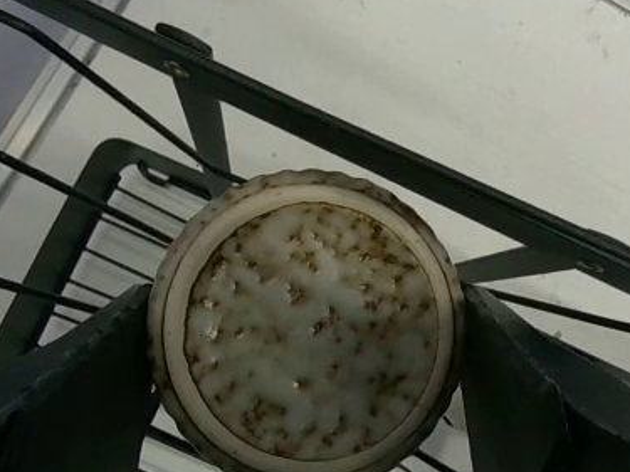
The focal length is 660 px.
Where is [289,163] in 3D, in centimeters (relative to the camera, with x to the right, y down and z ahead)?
(-1.4, -4.1, 37.0)

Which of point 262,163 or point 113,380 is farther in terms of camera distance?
point 262,163

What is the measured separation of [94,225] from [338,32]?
0.17 meters

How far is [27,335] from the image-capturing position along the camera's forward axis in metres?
0.31

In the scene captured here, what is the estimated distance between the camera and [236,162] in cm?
36.8

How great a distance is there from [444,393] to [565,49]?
1.061 ft

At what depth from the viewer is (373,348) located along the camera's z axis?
0.429 ft

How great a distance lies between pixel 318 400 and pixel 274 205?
0.04 metres

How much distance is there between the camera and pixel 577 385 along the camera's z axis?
0.09m

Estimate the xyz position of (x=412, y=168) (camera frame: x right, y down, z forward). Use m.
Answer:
(0.019, -0.013, 0.129)

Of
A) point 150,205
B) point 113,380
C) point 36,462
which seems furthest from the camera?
point 150,205

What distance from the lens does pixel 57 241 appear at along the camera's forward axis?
0.30 m

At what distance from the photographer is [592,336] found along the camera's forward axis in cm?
37.4

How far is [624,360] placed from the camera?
373 millimetres

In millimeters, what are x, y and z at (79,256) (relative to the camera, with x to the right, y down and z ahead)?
(-116, 10, 328)

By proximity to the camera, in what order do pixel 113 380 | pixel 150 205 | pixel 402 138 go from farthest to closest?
1. pixel 402 138
2. pixel 150 205
3. pixel 113 380

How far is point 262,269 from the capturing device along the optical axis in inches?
5.17

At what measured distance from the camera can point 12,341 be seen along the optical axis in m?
0.30

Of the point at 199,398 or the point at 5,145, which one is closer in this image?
the point at 199,398

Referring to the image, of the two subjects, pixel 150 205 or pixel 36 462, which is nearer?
pixel 36 462

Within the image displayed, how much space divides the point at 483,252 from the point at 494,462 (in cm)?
26.3

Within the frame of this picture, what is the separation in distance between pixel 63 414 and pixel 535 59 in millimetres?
360

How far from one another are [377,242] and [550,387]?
0.05 meters
